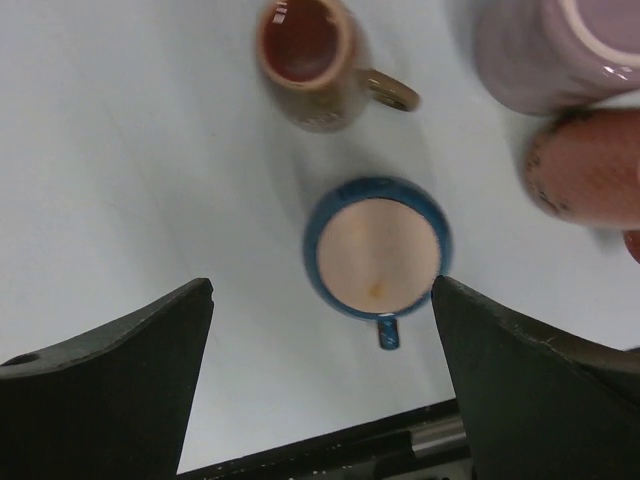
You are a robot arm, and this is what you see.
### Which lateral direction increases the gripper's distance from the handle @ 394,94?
Left

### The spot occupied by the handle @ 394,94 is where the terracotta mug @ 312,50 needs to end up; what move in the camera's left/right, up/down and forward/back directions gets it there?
4.2 centimeters right, 0.2 centimeters down and 4.3 centimeters forward

